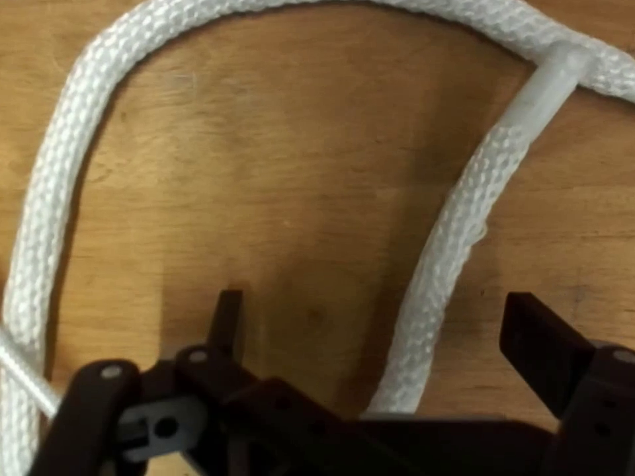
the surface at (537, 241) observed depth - 17.4 centimeters
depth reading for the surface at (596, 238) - 17.6 centimeters
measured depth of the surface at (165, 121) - 16.1 centimeters
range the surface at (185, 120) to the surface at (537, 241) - 12.8 centimeters
